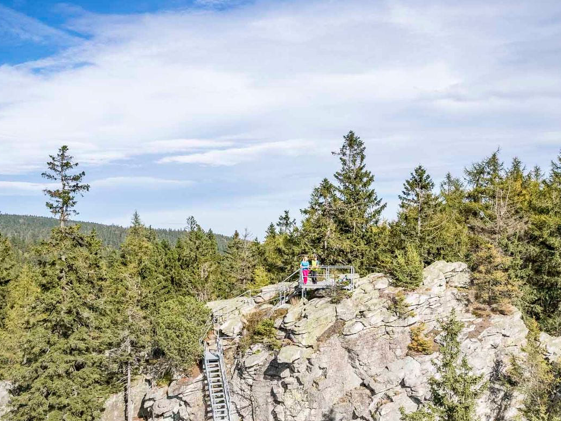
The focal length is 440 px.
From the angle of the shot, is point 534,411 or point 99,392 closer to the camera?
point 534,411

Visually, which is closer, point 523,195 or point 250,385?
point 250,385

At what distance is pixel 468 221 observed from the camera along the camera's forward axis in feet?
122

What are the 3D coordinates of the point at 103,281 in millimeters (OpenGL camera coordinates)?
(-12094, -5021, -30204)

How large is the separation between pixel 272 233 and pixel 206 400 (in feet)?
110

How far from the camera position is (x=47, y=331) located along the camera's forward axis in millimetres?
26912

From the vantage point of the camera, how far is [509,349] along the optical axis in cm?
2306

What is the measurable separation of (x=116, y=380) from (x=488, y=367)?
83.6 ft

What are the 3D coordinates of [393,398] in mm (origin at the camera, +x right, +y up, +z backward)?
(5893, -9831, -21733)

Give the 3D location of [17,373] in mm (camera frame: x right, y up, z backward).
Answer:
(-16176, -10172, -26742)

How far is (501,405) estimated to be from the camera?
2227 centimetres

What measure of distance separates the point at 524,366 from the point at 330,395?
10.1 metres

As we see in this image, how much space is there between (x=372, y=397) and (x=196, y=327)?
12.1 m

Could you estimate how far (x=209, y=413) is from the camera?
88.2ft

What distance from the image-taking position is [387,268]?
27.9m

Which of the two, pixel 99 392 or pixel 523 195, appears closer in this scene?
pixel 99 392

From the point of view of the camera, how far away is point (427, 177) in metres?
34.8

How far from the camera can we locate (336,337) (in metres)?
24.4

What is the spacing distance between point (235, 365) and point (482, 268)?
16.1 metres

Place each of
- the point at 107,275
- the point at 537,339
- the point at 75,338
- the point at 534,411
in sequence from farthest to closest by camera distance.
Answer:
the point at 107,275 > the point at 75,338 > the point at 537,339 > the point at 534,411

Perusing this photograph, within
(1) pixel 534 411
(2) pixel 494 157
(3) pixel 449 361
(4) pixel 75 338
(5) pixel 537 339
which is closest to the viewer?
(3) pixel 449 361

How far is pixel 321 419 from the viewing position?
23256 mm

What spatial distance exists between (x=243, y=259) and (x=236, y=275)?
2.24 metres
